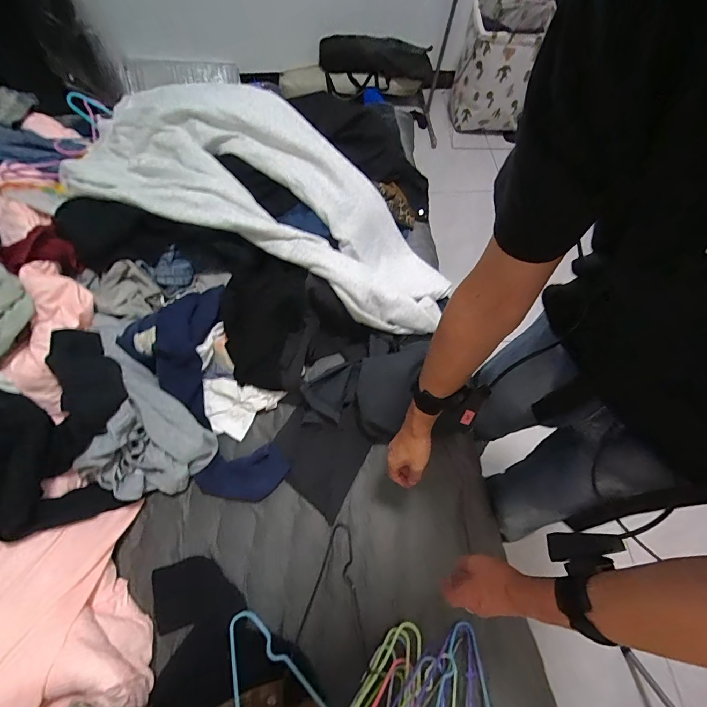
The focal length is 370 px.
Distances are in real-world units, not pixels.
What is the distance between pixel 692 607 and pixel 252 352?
0.73 m

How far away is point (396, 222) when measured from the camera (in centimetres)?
95.1

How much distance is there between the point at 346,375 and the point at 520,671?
60.0cm

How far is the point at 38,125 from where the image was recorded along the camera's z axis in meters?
1.11

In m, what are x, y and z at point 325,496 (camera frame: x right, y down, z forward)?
(-0.056, 0.288, 0.734)

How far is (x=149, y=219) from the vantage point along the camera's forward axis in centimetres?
76.6

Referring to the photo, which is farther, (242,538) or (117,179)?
(117,179)

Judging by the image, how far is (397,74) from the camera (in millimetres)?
1695

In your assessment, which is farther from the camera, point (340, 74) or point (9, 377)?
point (340, 74)

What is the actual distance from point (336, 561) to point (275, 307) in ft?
1.66

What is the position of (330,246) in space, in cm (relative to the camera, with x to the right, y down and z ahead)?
(-5.0, -23.4, 80.0)

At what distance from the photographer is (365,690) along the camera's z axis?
0.57 meters

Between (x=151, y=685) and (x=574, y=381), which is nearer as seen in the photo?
(x=574, y=381)

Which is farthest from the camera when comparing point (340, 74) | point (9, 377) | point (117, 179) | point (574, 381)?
point (340, 74)

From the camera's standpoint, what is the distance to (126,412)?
649mm

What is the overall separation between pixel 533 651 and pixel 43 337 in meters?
1.06

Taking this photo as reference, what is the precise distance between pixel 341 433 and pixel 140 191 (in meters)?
0.67

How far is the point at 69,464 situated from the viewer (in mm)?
658

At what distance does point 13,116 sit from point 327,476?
136.3cm

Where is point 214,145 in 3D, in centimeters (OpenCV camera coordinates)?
(-31.0, -46.4, 81.7)

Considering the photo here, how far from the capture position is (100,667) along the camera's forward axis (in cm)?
52.2

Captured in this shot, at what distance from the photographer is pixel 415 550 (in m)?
0.70

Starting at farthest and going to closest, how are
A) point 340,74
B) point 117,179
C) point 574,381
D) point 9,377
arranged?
point 340,74, point 117,179, point 9,377, point 574,381
